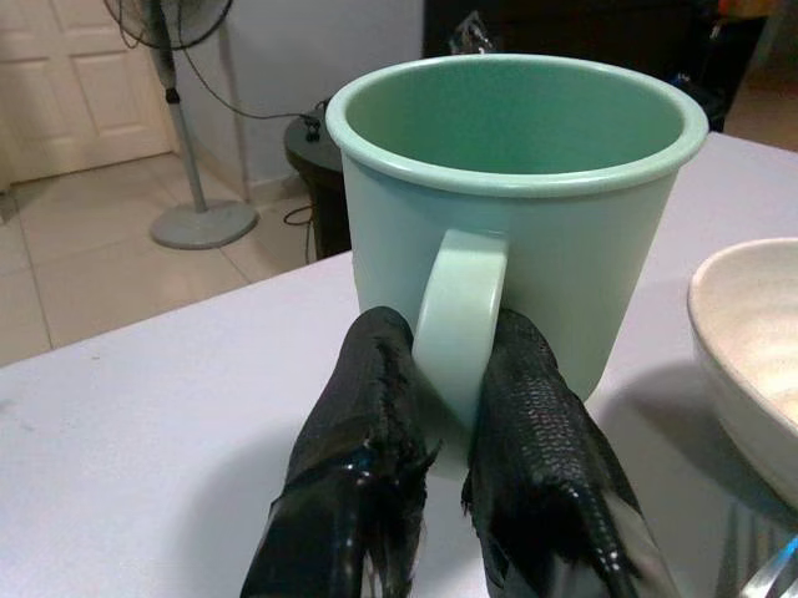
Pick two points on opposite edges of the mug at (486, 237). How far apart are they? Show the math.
Physical span ≈ 6.5 cm
Edge pixels: (353, 261), (663, 206)
Span in pixels = sqrt((663 - 353)^2 + (261 - 206)^2) = 315 px
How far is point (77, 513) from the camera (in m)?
0.179
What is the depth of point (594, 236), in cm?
8.7
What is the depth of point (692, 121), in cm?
9.7
